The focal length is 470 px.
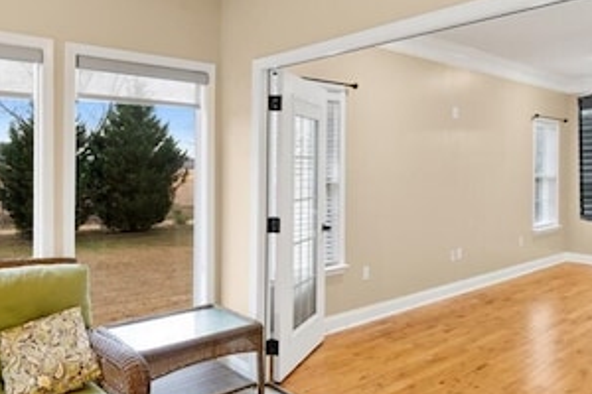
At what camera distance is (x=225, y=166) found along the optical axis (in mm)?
3365

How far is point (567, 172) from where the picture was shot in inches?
309

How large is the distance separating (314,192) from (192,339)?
156 centimetres

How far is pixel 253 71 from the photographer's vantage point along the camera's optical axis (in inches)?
123

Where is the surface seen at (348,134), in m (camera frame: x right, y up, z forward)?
(0.39, 0.55, 4.29)

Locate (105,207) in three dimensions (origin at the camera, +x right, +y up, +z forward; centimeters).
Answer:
(-124, -7, 280)

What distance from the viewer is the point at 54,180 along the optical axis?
2.47 metres

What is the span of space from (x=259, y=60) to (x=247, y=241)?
1.23m

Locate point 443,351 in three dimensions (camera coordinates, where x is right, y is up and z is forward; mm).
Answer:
(1052, -1194, 3980)

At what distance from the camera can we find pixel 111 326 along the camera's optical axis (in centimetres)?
274

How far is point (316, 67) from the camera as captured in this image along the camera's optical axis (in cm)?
396

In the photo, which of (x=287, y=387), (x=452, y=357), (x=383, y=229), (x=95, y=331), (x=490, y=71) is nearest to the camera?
(x=95, y=331)

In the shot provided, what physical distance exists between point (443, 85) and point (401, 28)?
3.05 metres

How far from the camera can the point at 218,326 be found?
109 inches

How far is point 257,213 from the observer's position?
3161mm

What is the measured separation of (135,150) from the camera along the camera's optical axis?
2983mm

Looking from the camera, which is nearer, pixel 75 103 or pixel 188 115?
pixel 75 103

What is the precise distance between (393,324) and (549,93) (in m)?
4.55

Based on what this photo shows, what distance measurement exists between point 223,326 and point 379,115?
261 centimetres

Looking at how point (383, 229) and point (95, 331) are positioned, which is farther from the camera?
point (383, 229)

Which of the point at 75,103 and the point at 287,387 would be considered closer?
the point at 75,103

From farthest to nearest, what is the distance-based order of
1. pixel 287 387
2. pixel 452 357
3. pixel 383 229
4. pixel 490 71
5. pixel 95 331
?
pixel 490 71
pixel 383 229
pixel 452 357
pixel 287 387
pixel 95 331

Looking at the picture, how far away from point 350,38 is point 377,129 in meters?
1.98
